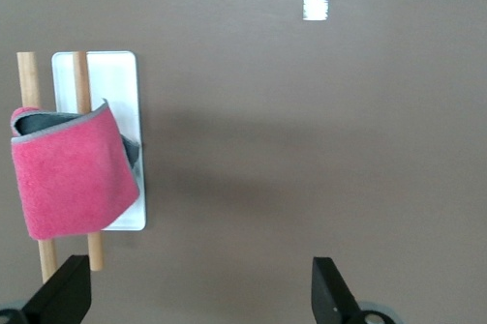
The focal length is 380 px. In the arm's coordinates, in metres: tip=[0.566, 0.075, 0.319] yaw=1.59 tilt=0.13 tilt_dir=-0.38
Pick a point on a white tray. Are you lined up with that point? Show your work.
White tray: pixel (112, 70)
Going straight down, the gripper lands at: (231, 117)
Offset right in the picture: about -0.147 m
Offset up in the picture: about 0.064 m
Picture right, in the arm's axes = (cos(yaw), sin(yaw)) = (cos(1.59), sin(1.59)) = (-0.019, 1.000)
Picture up, in the arm's axes = (-sin(yaw), cos(yaw)) = (-1.000, -0.019)
Move = offset right * picture right + offset up * picture up = -0.147 * (-0.019, 1.000) + 0.064 * (-1.000, -0.019) = (-0.061, -0.148) m
Target = tip + move = (0.566, 0.075) + (-0.061, -0.148) = (0.505, -0.073) m
Distance to move = sqrt((-0.061)^2 + (-0.148)^2) = 0.160 m
Lined up (within 0.02 m)? 0.160 >= 0.02, so no
